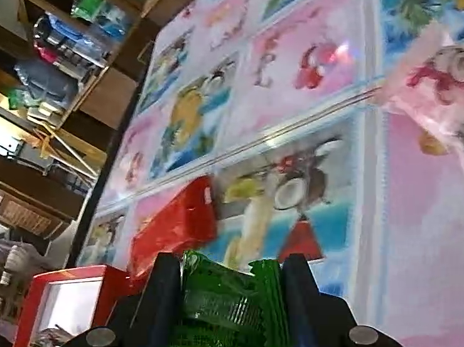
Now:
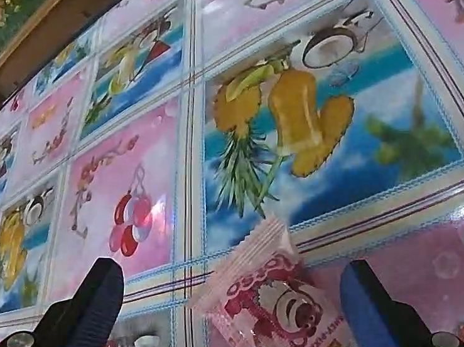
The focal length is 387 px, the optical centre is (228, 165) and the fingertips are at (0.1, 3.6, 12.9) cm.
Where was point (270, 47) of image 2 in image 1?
out of view
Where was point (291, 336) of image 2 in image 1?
out of view
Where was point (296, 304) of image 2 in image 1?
out of view
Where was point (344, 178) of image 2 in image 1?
out of view
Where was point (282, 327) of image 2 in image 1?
[457, 79]
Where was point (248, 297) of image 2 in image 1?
[427, 68]
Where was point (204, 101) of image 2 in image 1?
out of view
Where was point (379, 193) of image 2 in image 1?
out of view
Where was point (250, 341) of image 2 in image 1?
[433, 98]
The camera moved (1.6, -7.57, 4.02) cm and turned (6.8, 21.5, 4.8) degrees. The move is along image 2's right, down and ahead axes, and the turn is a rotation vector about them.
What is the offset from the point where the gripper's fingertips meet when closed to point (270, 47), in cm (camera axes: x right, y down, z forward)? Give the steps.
Same point in image 1: out of view, so can't triangulate
Estimated depth ≈ 23.7 cm
Right of the camera ≈ 2.7 cm
Down from the camera ≈ -7.5 cm
From the fingertips = (right, down, depth) − fingertips = (2.7, -7.5, 23.7) − (0.1, 3.6, 12.9) = (2.6, -11.1, 10.8) cm
Would closing now pinch that exact spot? no
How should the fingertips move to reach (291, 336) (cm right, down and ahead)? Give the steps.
Same point in image 1: out of view, so can't triangulate
Estimated depth ≈ 11.7 cm
Right of the camera ≈ 2.1 cm
Down from the camera ≈ 5.6 cm
From the fingertips = (right, down, depth) − fingertips = (2.1, 5.6, 11.7) − (0.1, 3.6, 12.9) = (2.0, 2.0, -1.2) cm
Would closing now pinch that exact spot? maybe
